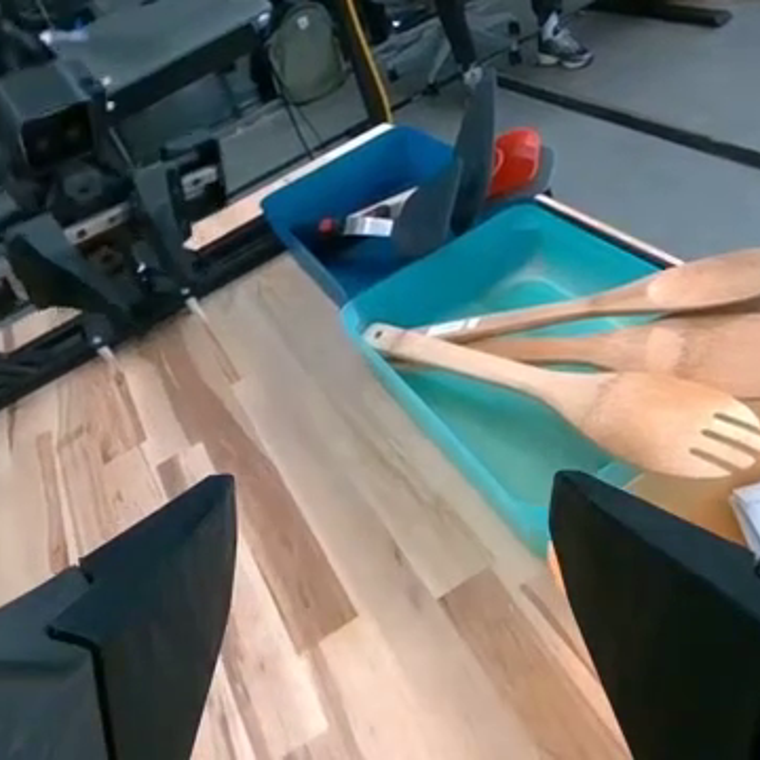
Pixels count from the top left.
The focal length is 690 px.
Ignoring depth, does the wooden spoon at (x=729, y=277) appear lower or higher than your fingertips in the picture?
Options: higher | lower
higher
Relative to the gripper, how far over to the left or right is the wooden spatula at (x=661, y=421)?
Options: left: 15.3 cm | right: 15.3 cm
right: 15.3 cm
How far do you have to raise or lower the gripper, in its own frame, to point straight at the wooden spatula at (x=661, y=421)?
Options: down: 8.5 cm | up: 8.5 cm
down: 8.5 cm
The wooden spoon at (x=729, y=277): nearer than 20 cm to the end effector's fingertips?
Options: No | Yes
No
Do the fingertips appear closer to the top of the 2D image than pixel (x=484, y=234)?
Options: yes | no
no
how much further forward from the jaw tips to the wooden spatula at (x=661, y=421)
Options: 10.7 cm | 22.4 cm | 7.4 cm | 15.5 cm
22.4 cm
